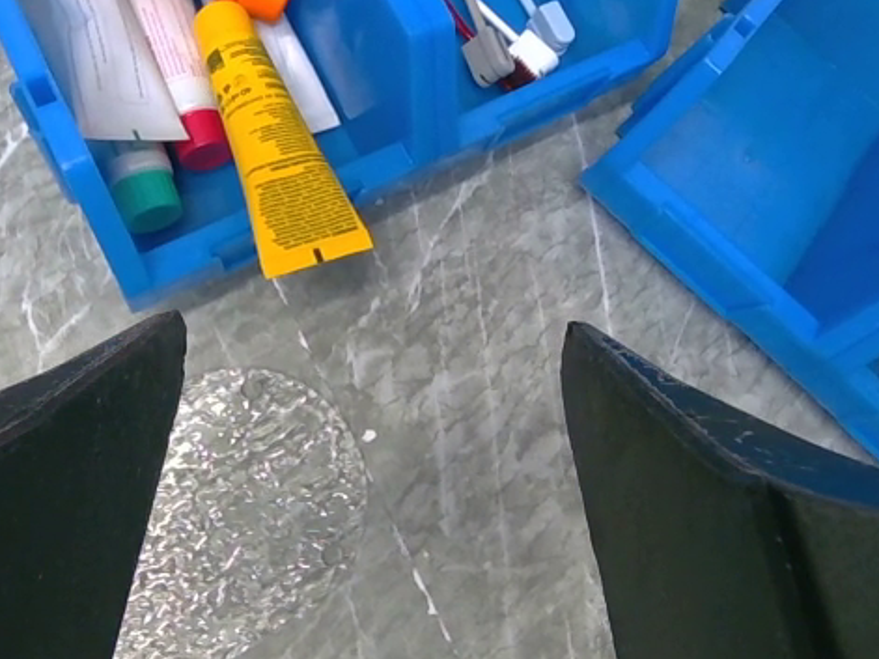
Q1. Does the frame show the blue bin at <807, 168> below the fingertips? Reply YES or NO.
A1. NO.

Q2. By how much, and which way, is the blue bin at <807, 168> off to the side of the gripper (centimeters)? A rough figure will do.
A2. 26 cm to the right, roughly.

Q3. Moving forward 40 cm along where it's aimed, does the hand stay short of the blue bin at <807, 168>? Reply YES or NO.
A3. NO.

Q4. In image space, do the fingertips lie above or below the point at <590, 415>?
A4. In the camera image, the fingertips are above the point at <590, 415>.

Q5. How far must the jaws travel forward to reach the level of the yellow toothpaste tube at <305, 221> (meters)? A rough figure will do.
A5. Approximately 0.12 m.

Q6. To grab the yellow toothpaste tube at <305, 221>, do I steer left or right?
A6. The answer is left.

